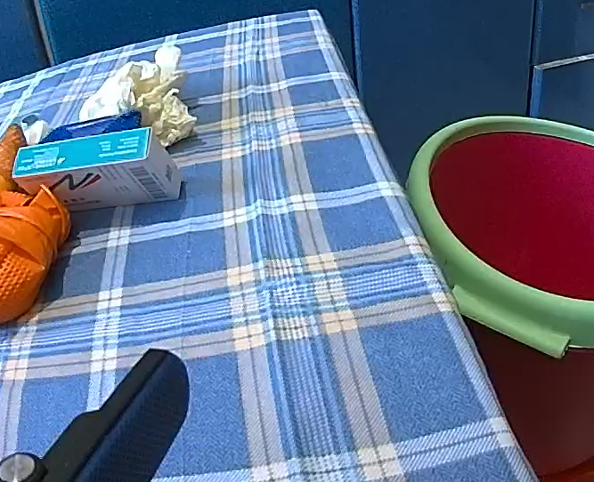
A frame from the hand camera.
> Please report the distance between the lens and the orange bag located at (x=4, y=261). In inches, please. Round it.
approximately 10 inches
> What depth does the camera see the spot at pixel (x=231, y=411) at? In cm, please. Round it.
approximately 20 centimetres
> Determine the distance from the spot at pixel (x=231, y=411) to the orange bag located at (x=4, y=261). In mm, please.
approximately 137 millimetres
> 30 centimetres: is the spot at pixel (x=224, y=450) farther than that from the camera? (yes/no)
no
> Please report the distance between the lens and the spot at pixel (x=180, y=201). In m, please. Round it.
approximately 0.31 metres
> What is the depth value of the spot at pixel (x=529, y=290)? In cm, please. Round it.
approximately 28 centimetres
